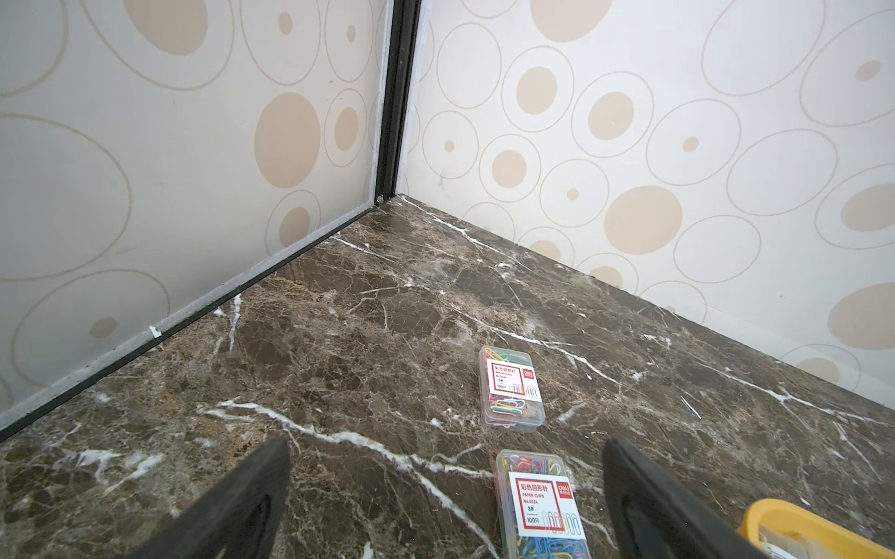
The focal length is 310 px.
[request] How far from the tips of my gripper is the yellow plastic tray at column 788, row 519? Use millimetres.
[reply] 270 mm
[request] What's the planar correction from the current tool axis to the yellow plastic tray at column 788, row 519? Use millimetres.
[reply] right by 226 mm; down by 136 mm
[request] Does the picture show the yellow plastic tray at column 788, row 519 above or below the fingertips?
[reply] below
